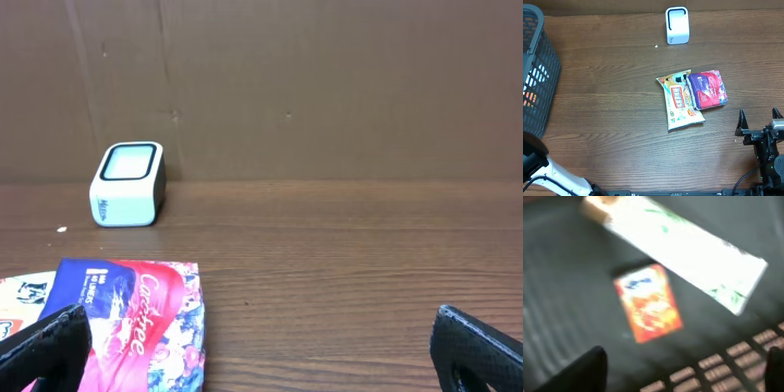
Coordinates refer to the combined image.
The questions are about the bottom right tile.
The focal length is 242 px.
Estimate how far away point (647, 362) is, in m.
0.289
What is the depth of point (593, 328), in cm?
27.7
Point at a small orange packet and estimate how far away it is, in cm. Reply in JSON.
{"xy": [648, 301], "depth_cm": 26.0}
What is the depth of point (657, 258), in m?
0.257
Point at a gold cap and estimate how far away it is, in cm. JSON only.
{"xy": [603, 198], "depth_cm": 22.4}
